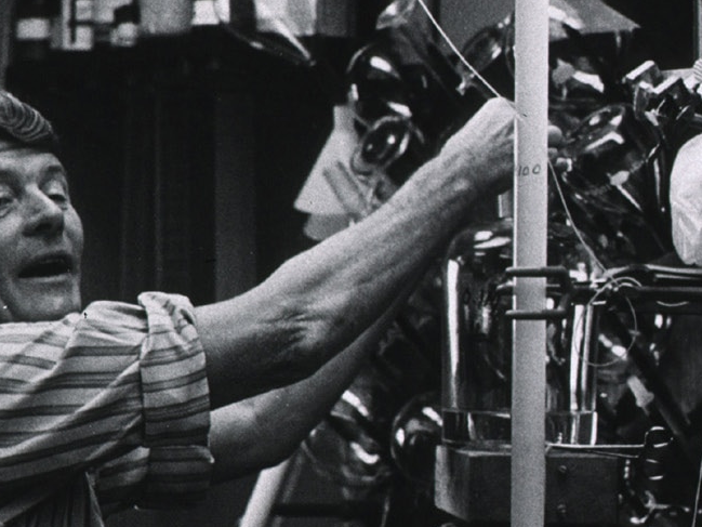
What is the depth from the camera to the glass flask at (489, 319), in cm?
228.5
